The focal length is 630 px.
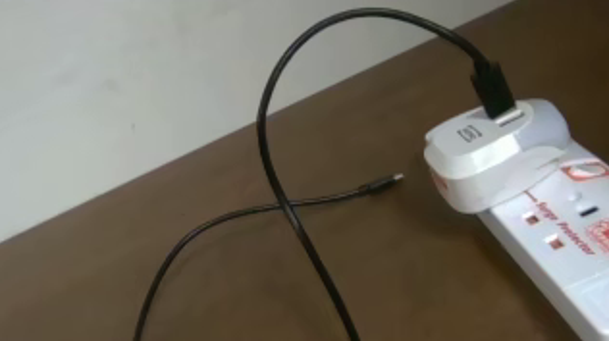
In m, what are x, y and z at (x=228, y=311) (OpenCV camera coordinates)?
(-0.049, 0.090, 0.394)

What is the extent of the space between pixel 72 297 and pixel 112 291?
1.63 inches

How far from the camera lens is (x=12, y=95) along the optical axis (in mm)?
564

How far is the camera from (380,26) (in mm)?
611

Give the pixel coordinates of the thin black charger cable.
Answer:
(315, 261)

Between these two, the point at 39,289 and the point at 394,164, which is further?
the point at 39,289

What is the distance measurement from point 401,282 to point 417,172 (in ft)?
0.35

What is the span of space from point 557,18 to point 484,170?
283 mm

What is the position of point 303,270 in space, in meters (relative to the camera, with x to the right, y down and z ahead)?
(-0.002, 0.064, 0.400)

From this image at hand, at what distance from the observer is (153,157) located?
0.62 metres

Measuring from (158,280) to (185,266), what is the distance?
0.02 meters

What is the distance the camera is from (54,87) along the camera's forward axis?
56.9 cm

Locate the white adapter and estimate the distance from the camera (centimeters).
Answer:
(492, 151), 33.6 centimeters

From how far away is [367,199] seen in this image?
0.44 meters

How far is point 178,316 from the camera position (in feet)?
1.33

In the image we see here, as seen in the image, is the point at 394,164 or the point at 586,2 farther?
the point at 586,2

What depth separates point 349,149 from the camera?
507 millimetres

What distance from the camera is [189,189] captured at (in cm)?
55.6
